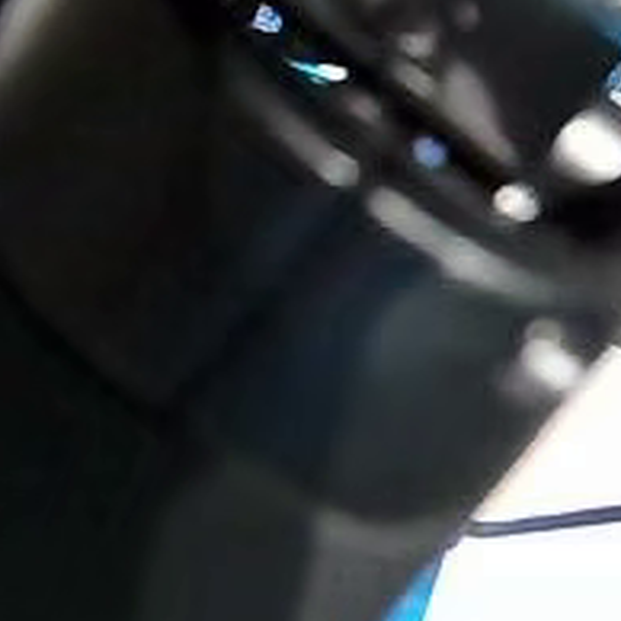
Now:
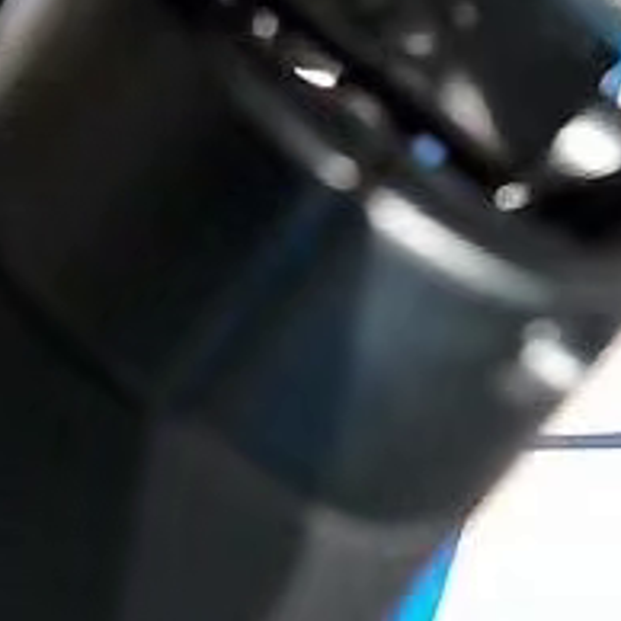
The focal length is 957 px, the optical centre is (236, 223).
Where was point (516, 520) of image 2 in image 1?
[554, 478]
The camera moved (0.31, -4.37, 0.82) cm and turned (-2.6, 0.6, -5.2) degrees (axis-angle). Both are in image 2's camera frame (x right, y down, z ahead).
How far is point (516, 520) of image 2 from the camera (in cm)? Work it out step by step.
Same point in image 1: (554, 478)
Lens distortion: small
With the camera's turn undone = (554, 478) rotated by (2.6, -0.6, 5.2) degrees = (517, 458)
Parallax in y = 458 - 520 = -62 px
Pixels from centre = 458 - 223 = 235 px
Depth = (focal length * move down - pixels from centre * move ahead) / parallax = (957 * (-4.37) - 235 * 0.82) / (-62) = (-4182.09 - 192.7) / (-62) = -4374.79 / (-62) = 70.6 cm
